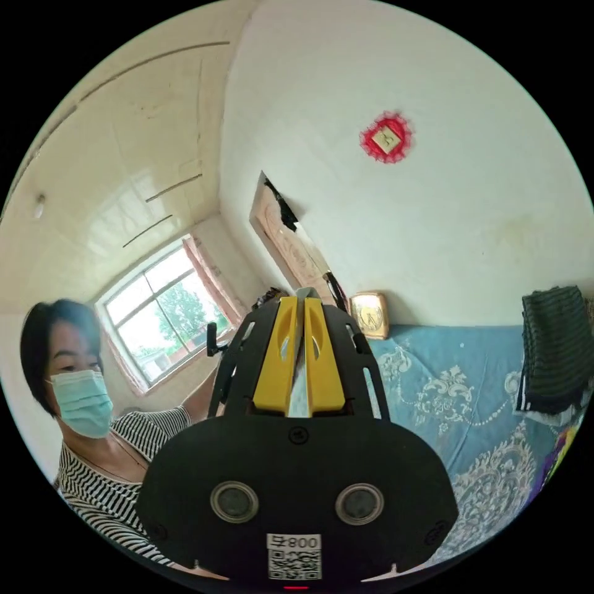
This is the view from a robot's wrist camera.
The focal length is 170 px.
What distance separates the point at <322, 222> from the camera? 113.2 cm
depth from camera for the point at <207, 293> 305.8 cm
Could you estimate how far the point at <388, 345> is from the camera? 97.6 cm
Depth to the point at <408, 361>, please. 77.2 cm
